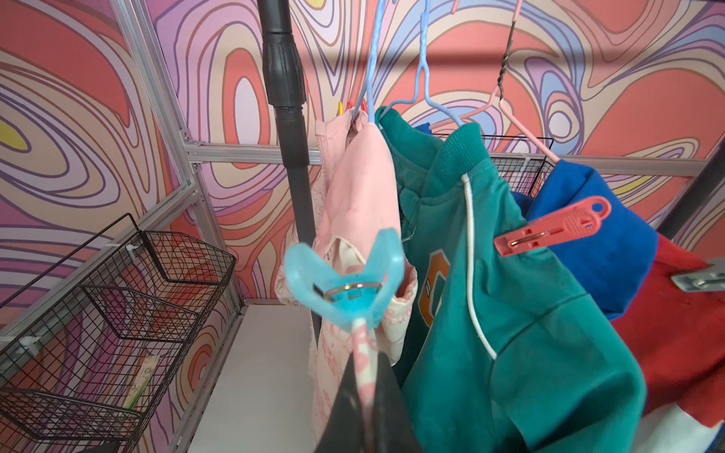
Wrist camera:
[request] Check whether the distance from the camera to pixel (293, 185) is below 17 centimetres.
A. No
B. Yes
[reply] A. No
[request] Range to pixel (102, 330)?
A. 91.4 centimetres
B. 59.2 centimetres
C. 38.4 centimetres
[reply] C. 38.4 centimetres
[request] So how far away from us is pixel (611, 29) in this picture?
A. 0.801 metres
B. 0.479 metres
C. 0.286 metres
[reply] B. 0.479 metres
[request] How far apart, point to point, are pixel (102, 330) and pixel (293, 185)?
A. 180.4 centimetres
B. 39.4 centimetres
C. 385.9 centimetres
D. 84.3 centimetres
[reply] B. 39.4 centimetres
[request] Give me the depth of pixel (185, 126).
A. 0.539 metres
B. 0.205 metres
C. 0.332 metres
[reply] A. 0.539 metres
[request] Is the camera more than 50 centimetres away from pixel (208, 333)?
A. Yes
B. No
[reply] A. Yes
